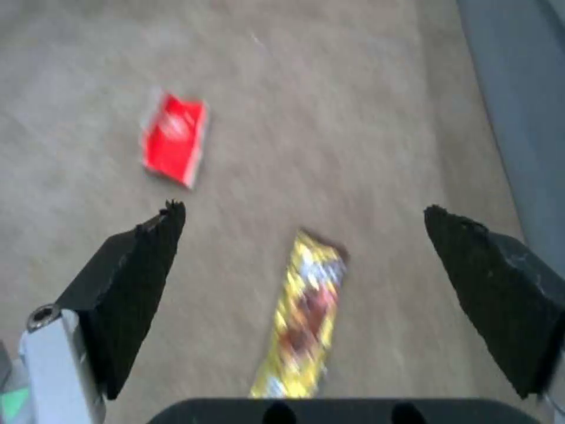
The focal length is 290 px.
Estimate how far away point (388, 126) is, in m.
0.548
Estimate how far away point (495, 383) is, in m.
0.343
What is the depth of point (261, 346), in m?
0.341
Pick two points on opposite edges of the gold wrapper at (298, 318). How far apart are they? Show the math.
True size ≈ 7.3 cm
Edges: (275, 312), (332, 329)
Size in the image = √((332 − 275)² + (329 − 312)²) = 59 px
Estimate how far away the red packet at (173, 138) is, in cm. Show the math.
True size ≈ 11.9 cm
Edges: (164, 173), (184, 101)
Size in the image = √((184 − 164)² + (173 − 101)²) = 75 px
Distance = focal length × true size / size in the image = 290 × 11.9 / 75 = 46.0 cm
